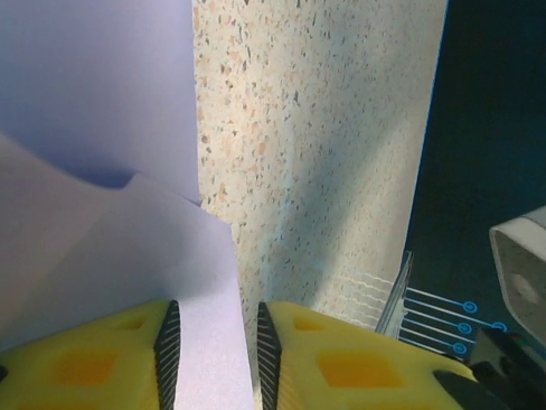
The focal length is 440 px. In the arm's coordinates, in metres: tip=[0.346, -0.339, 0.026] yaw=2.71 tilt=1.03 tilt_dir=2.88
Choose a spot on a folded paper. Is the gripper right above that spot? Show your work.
Folded paper: pixel (21, 118)
Where the gripper would land: (156, 296)
Error right in the picture ≈ -0.028 m
Error up in the picture ≈ 0.048 m
Picture right, in the arm's axes = (cos(yaw), sin(yaw)) = (cos(2.71), sin(2.71)) = (-0.908, 0.418)
Picture up, in the arm's axes = (-sin(yaw), cos(yaw)) = (-0.418, -0.908)
Move = error right * picture right + error up * picture up = -0.028 * (-0.908, 0.418) + 0.048 * (-0.418, -0.908) = (0.005, -0.055) m
Goal = tip + move = (0.346, -0.339) + (0.005, -0.055) = (0.351, -0.394) m
Length of the move = sqrt(0.005^2 + (-0.055)^2) = 0.055 m
Lined up (within 0.02 m)? 0.055 >= 0.02, so no
